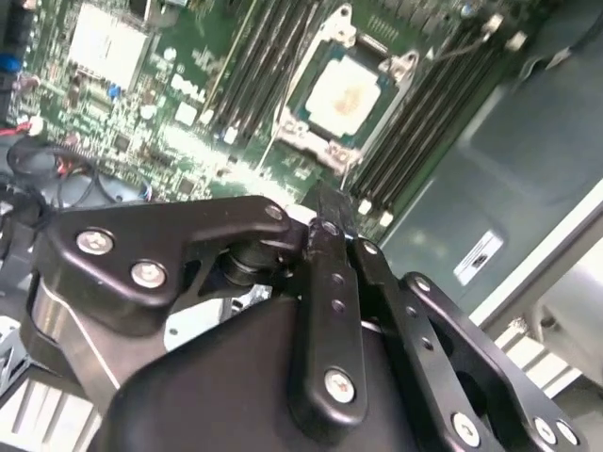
The range from the camera to the spot at pixel [336, 245] is twelve centimetres.
Looking through the camera, the spot at pixel [573, 427] is about nine centimetres away.
The vector from the spot at pixel [55, 319] to the spot at pixel [204, 18] has a length of twenty-five centimetres.
The camera's distance to the spot at pixel [470, 100] comes out to twenty-seven centimetres.
Of the spot at pixel [445, 111] and the spot at pixel [47, 268], the camera is closer to the spot at pixel [47, 268].
Looking through the camera, the spot at pixel [55, 319] is about seven centimetres away.
